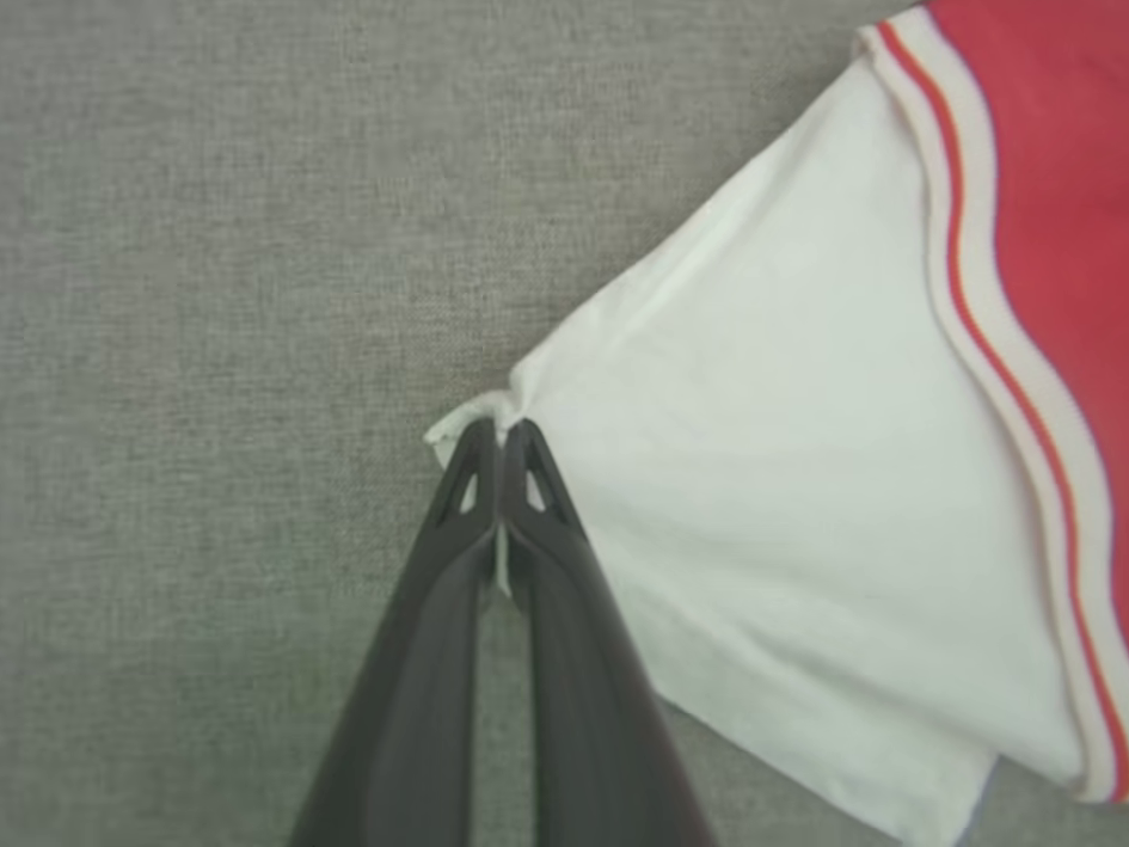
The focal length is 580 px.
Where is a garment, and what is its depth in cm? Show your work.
Position in the image: (889, 403)
Opposite edges: (837, 81), (837, 804)
Size in pixels = 804 - 81 = 723 px
Actual size ≈ 15.6 cm
Depth = focal length · actual size / size in pixels = 580 · 15.6 / 723 = 12.5 cm
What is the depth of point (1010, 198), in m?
0.12
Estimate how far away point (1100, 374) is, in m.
0.12
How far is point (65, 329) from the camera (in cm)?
12.0
